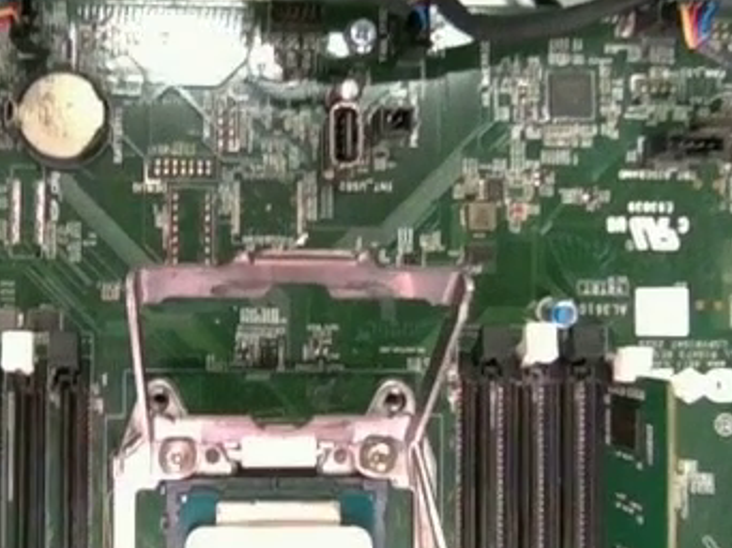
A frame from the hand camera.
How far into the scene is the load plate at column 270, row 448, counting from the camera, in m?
Approximately 0.193 m.
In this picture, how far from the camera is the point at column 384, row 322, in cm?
Approximately 20.6 cm.
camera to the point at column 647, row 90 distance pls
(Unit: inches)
Approximately 8.7 in.
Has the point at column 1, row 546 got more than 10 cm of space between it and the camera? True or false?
True.
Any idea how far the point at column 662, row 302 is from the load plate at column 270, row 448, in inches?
Approximately 4.0 in.
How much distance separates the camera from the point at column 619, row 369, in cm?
Approximately 19.6 cm.
